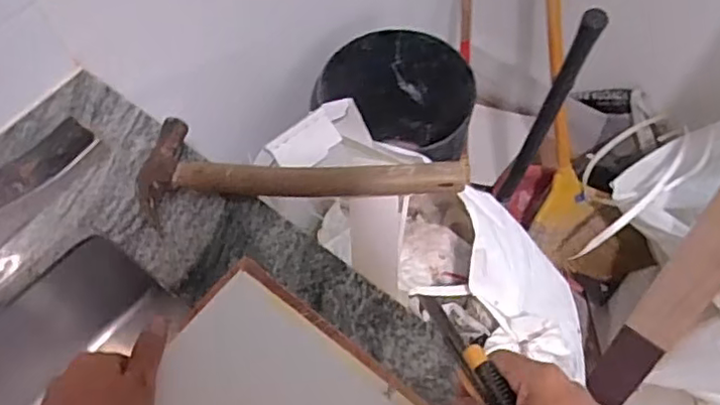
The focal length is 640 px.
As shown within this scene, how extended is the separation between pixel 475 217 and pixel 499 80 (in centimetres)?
75.5

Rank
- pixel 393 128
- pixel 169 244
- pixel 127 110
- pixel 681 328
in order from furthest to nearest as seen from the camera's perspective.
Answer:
pixel 393 128 → pixel 681 328 → pixel 127 110 → pixel 169 244

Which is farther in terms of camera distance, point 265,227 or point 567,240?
point 567,240

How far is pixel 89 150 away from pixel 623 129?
3.379 feet

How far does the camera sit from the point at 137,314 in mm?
750

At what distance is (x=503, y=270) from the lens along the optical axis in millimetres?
772

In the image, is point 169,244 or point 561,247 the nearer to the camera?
point 169,244

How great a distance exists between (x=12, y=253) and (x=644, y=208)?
88.5cm

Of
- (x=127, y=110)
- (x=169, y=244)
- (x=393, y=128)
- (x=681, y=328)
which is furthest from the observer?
(x=393, y=128)

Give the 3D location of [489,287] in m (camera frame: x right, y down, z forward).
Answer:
(0.154, 0.101, 0.761)

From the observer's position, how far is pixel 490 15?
130.7cm

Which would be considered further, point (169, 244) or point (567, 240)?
point (567, 240)

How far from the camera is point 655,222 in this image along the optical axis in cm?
101.0

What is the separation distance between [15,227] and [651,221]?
885 millimetres

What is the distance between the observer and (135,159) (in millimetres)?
601

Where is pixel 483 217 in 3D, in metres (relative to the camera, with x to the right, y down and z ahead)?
(0.148, 0.018, 0.768)

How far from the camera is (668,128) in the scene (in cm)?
118.3

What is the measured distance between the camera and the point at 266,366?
526 millimetres

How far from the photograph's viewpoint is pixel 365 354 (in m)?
0.49

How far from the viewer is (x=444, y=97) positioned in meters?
1.05

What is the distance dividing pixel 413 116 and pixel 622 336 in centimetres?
55.7

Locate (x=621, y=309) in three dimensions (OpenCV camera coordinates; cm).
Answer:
(53.0, 21.8, 129.8)

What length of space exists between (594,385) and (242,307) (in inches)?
38.84
